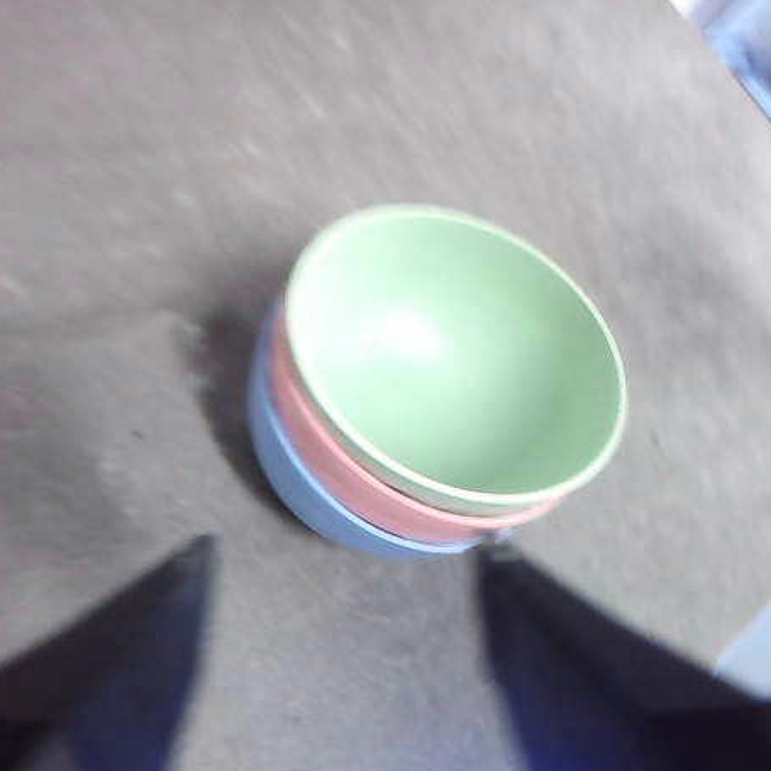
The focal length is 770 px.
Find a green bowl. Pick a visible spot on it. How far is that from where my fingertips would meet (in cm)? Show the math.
Where the fingertips would meet: at (344, 558), depth ≈ 13.3 cm
Green bowl: at (458, 363), depth ≈ 41.2 cm
Ahead = object depth - fingertip depth = 41.2 - 13.3 = 27.9 cm
Right of the fingertips ≈ 6.1 cm
Down from the fingertips ≈ -4.8 cm
Straight-line distance = sqrt(ahead^2 + right^2 + down^2) = sqrt(27.9^2 + 6.1^2 + (-4.8)^2) = 29.0 cm
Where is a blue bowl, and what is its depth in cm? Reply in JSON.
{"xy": [300, 490], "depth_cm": 31.9}
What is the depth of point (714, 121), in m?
0.811
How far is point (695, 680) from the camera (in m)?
0.072
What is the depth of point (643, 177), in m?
0.691
